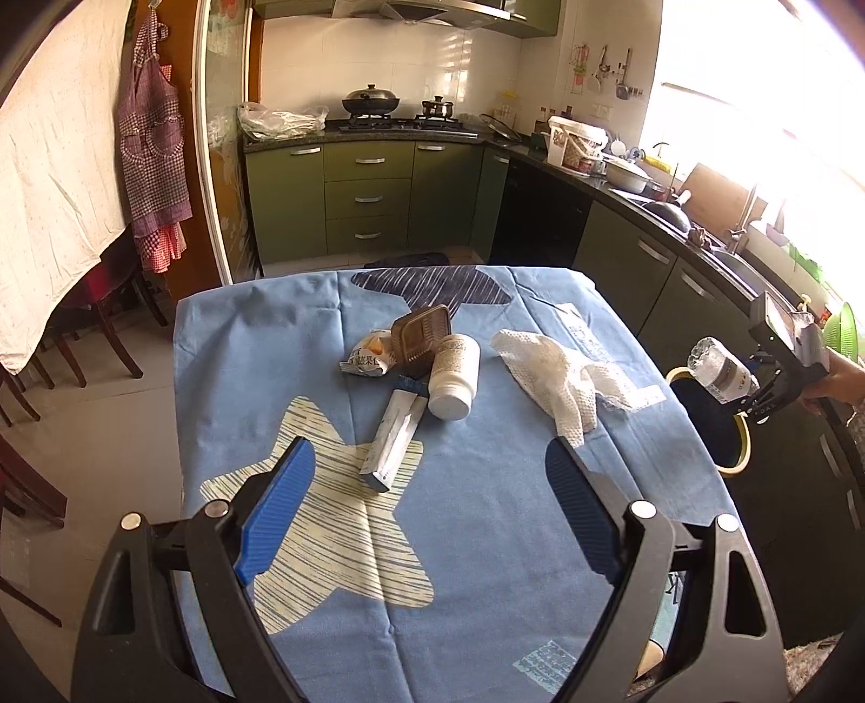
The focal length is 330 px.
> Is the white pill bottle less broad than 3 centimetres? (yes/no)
no
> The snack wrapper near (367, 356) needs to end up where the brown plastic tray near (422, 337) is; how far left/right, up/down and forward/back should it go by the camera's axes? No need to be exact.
6 centimetres right, then 2 centimetres up, then 1 centimetre forward
